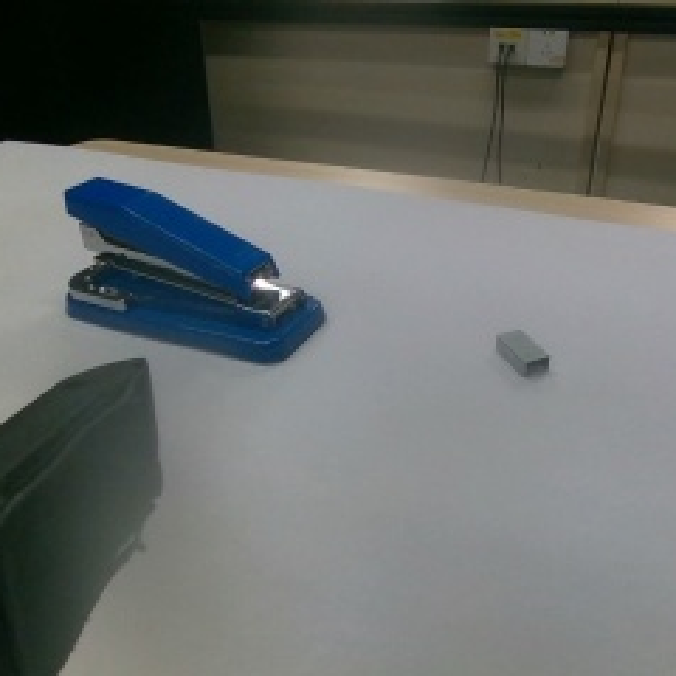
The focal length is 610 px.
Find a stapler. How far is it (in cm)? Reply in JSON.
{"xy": [178, 285], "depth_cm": 29.2}
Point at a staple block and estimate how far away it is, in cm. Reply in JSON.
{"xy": [528, 359], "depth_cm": 26.0}
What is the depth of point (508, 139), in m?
1.459
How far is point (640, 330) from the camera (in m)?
0.287
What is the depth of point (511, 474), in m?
0.213
